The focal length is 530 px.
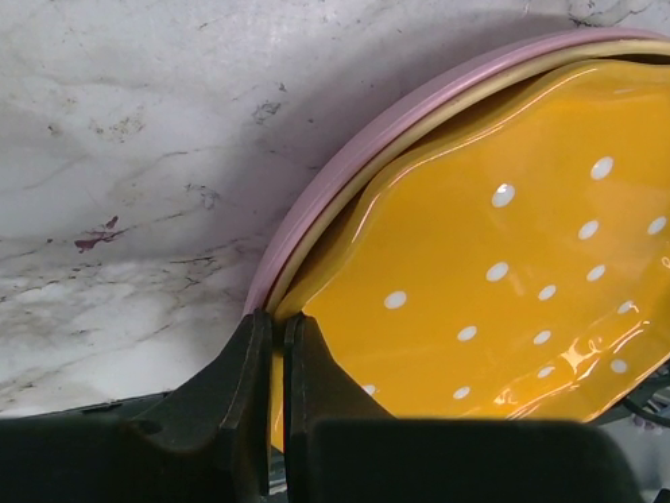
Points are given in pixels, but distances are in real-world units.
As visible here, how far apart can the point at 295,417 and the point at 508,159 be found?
0.110 m

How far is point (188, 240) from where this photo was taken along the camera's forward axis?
0.525ft

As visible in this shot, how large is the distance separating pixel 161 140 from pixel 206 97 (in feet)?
0.054

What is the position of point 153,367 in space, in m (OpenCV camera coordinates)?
(-0.066, 0.042, 0.188)

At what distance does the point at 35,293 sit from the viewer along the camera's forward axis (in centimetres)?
14.8

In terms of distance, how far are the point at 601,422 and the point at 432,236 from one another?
375mm

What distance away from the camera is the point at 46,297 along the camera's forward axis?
0.494ft

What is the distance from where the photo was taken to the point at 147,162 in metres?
0.139

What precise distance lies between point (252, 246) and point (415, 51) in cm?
7.7

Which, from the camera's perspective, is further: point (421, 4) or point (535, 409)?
point (535, 409)

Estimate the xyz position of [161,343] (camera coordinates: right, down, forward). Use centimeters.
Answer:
(-6.1, 3.2, 18.2)

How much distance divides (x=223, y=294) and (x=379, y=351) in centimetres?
5.9

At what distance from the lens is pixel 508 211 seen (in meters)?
0.170

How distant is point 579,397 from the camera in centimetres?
25.4

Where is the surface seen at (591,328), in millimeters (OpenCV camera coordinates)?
(111, 34, 235)

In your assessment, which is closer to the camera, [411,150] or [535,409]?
[411,150]

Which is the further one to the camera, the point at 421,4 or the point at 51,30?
the point at 421,4

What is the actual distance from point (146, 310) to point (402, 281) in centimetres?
8.4

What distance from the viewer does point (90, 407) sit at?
18.7 cm

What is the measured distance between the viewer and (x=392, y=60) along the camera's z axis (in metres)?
0.152

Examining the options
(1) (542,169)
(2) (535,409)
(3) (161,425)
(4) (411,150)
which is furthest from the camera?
(2) (535,409)

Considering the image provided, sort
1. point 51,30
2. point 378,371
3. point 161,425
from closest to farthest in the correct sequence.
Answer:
point 161,425 < point 51,30 < point 378,371

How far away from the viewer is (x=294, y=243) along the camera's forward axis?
0.449 feet
